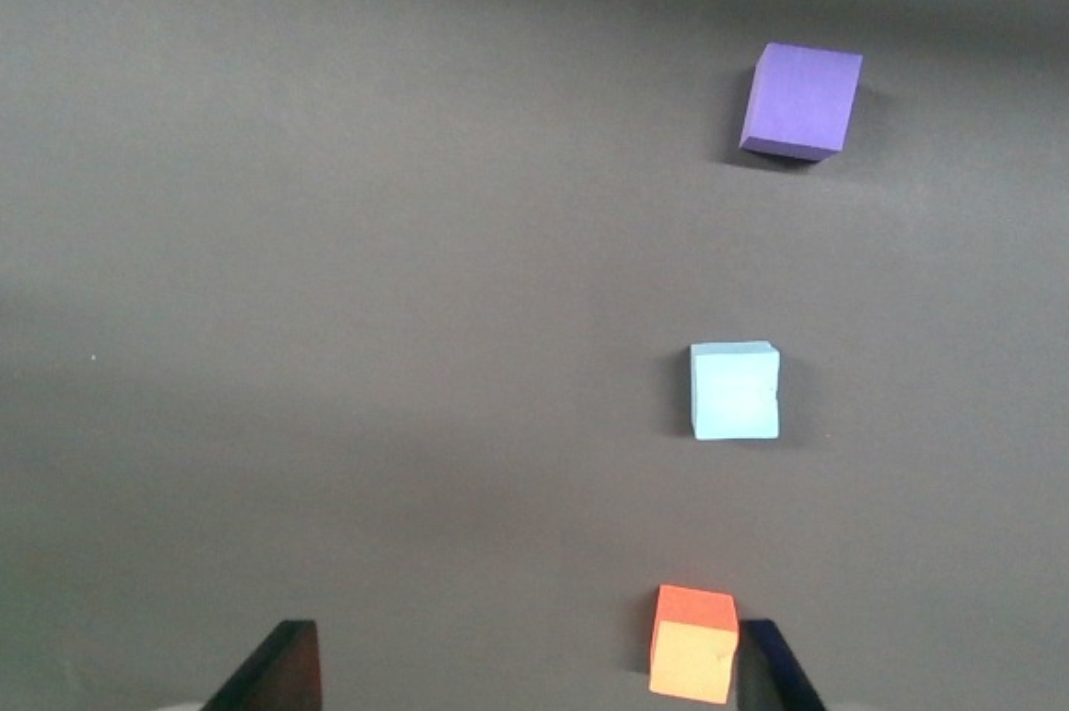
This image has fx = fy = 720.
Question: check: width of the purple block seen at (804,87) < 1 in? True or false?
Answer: false

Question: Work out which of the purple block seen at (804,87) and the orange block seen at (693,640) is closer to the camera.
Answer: the purple block

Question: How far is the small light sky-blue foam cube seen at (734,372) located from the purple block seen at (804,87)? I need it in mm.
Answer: around 192 mm

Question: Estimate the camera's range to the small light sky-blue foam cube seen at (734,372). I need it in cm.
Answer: around 49.8 cm

